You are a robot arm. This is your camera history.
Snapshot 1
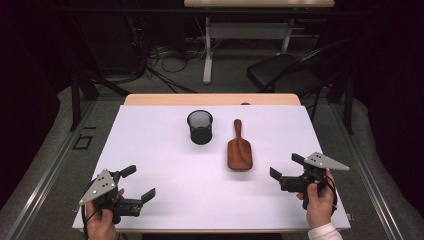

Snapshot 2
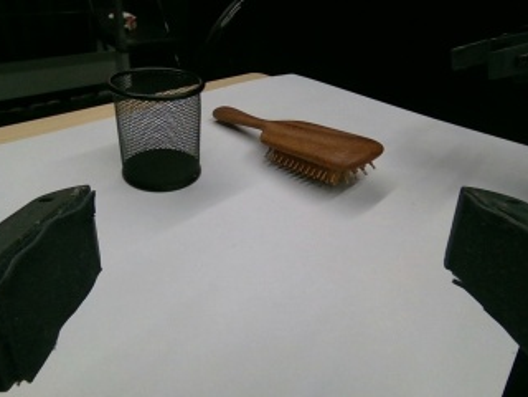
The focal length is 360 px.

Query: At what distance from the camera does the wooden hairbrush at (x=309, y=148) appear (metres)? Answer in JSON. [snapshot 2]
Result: {"result_m": 0.382}
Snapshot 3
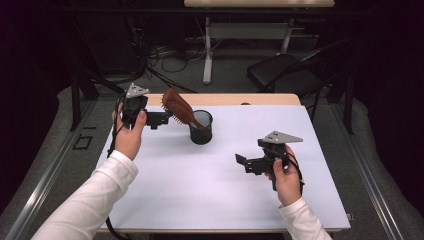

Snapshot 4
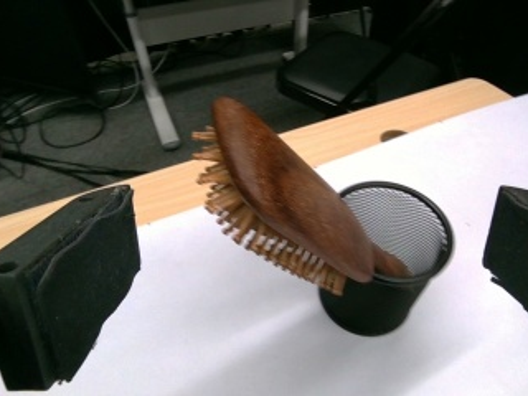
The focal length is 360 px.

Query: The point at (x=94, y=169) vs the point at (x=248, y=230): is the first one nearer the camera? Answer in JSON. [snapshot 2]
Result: {"result": false}
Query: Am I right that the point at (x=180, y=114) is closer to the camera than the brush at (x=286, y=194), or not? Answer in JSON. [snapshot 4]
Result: {"result": false}
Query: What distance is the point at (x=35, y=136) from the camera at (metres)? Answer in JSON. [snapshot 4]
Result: {"result_m": 1.470}
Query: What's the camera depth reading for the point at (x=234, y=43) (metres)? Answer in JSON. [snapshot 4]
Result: {"result_m": 2.007}
